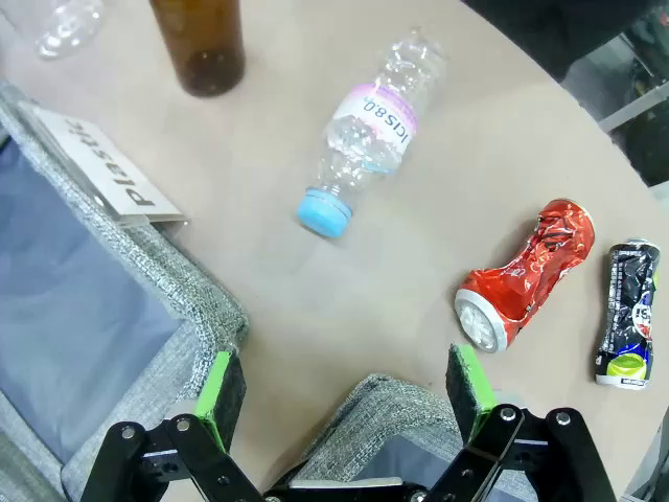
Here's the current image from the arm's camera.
> By what amount is the spot at pixel <553, 42> deeper than the spot at pixel <481, 199>? [cm] Tell me briefly.
That's about 10.9 centimetres.
> By what amount is the spot at pixel <345, 393> deeper than the spot at pixel <122, 442>? [cm] Tell me briefly.
That's about 16.9 centimetres.
> How much distance lies between the spot at pixel <284, 192> and the tan bench near <314, 261>, point to point? [cm] Tell me briefly.
approx 5.2 centimetres
> Find the depth of the tan bench near <314, 261>. [cm] Tell me briefly.
25.6 centimetres from the camera.
